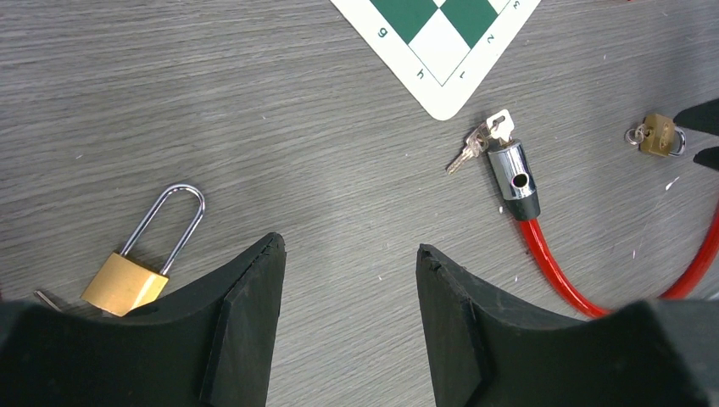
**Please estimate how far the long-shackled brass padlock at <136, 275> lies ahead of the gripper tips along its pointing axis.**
0.8 cm ahead.

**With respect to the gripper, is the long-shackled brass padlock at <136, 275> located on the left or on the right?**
For the long-shackled brass padlock at <136, 275>, it's left.

